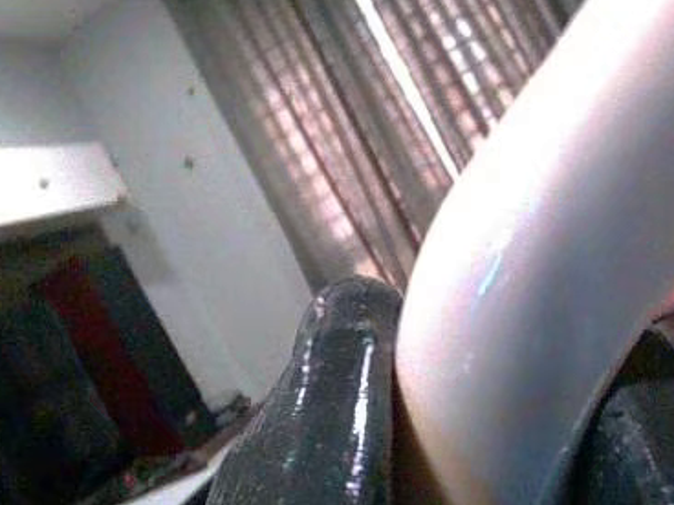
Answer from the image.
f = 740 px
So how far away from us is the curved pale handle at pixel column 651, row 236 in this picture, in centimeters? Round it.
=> 6 centimeters.
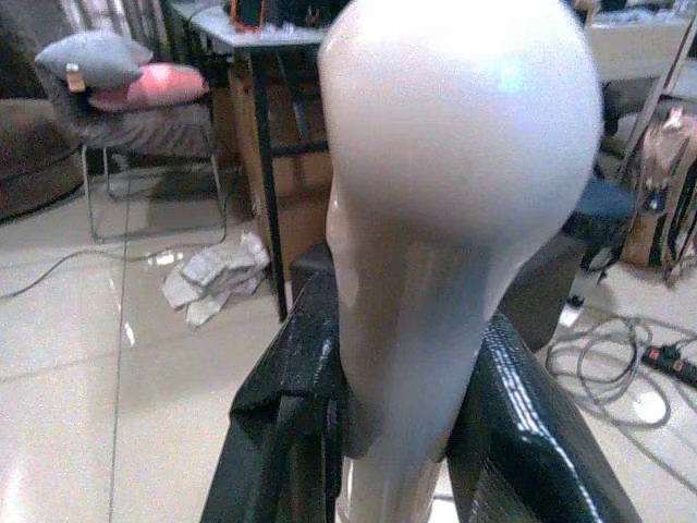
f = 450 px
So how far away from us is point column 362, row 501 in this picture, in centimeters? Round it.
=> 8 centimeters.
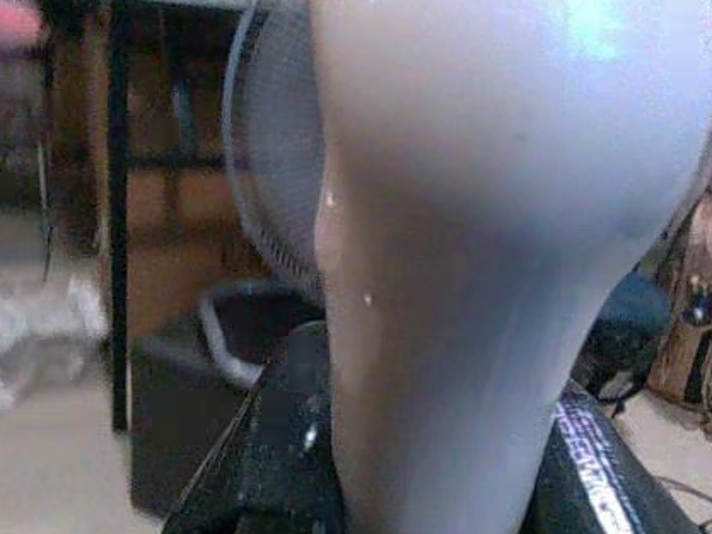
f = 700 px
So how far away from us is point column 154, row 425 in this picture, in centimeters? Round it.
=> 88 centimeters.
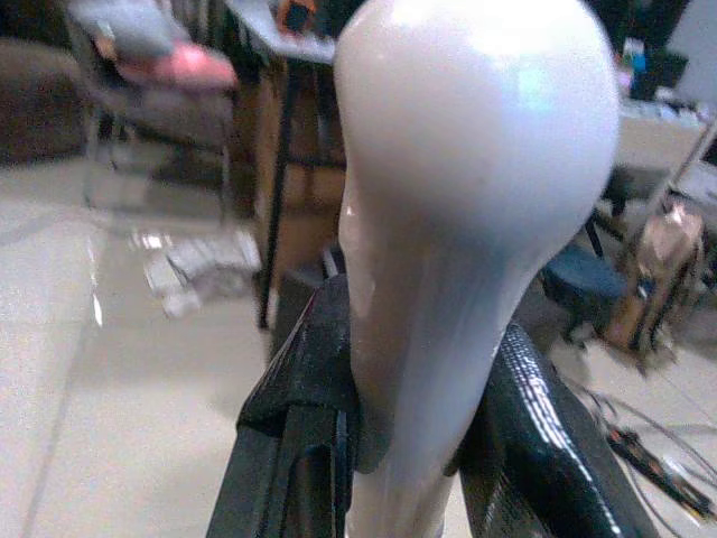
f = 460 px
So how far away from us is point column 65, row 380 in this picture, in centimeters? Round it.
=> 92 centimeters.
